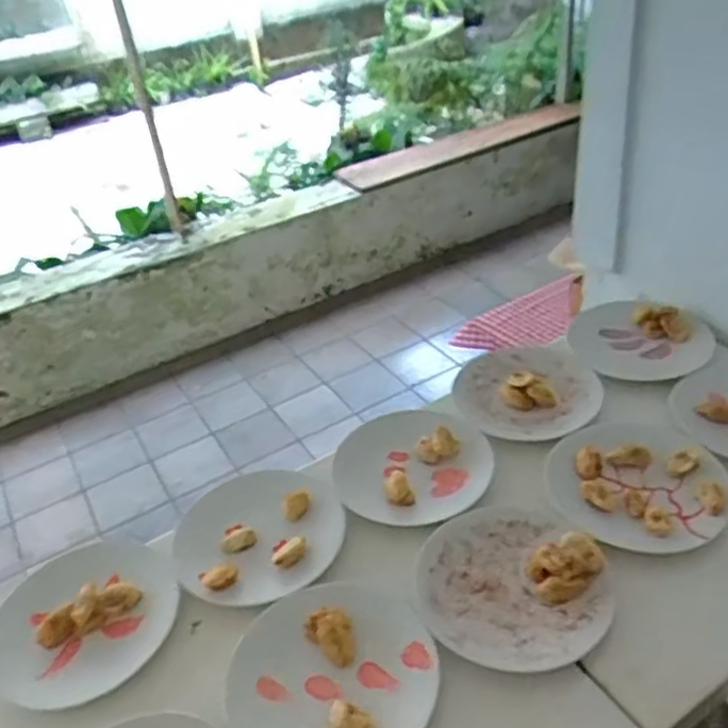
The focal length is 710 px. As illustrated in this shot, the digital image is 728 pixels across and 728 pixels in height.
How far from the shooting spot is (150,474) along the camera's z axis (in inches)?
80.78

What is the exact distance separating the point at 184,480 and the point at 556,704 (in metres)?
1.53

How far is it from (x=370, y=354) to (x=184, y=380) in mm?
660

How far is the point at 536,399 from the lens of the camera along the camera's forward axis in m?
0.96

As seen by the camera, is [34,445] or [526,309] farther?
[34,445]

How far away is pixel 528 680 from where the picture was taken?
658mm

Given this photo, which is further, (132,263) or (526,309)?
(132,263)

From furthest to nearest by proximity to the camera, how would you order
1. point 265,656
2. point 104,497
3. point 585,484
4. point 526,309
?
point 104,497 > point 526,309 > point 585,484 > point 265,656

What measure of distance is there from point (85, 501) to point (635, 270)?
1.56 metres

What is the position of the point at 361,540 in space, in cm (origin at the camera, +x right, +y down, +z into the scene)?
(-0.3, 20.0, 80.4)

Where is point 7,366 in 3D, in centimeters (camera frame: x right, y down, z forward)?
(-112.4, 0.8, 223.2)

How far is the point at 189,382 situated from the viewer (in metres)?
2.44

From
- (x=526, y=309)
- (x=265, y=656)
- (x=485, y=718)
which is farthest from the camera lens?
(x=526, y=309)

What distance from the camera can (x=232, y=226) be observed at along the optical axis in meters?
2.49

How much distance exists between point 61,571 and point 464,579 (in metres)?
0.46

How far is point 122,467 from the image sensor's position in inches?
82.11

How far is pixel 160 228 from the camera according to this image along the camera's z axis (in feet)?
8.57

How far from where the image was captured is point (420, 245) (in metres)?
2.85

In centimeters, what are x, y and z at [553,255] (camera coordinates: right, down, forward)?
(41.6, -23.7, 154.8)

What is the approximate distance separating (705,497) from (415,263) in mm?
2136

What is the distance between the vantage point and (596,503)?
812 mm

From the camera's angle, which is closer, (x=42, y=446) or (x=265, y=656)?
(x=265, y=656)

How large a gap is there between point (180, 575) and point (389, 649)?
262 millimetres
